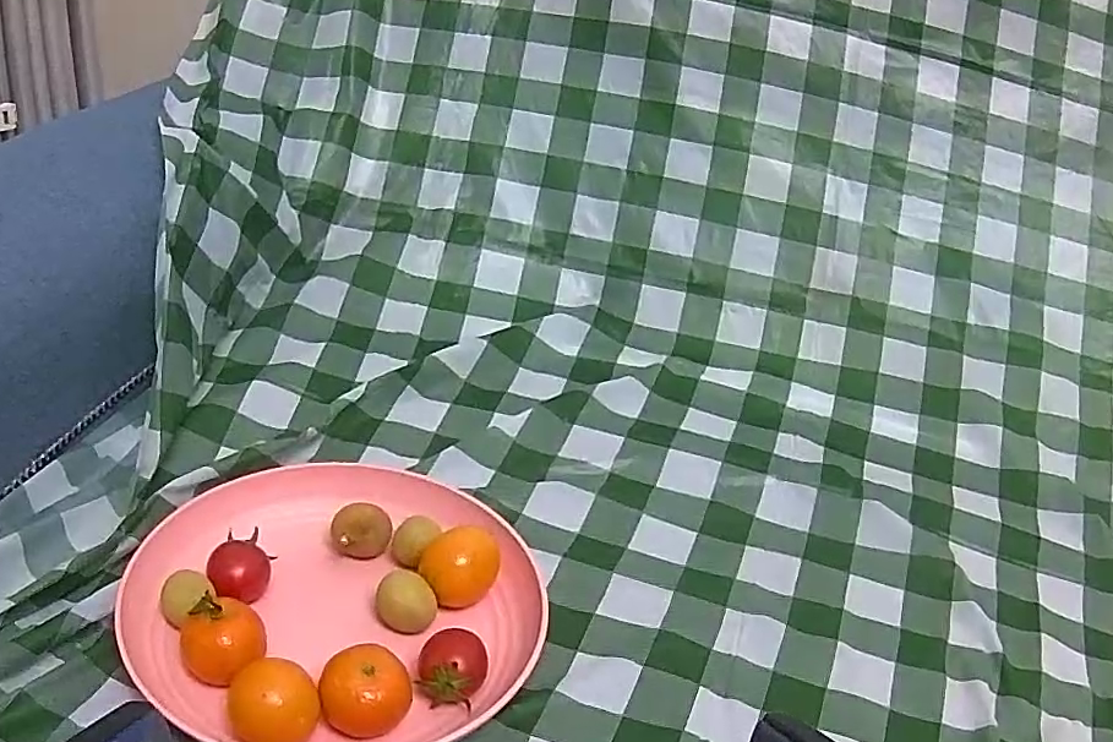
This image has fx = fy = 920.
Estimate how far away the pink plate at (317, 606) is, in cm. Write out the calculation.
Physical size ≈ 19.7 cm
Edge pixels: (114, 618), (547, 618)
Size in the image = 547 - 114 = 433 px
Depth = focal length × physical size / size in the image = 920 × 19.7 / 433 = 41.9 cm
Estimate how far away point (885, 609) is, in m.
0.448
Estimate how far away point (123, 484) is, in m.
0.467
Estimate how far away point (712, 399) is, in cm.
59.0
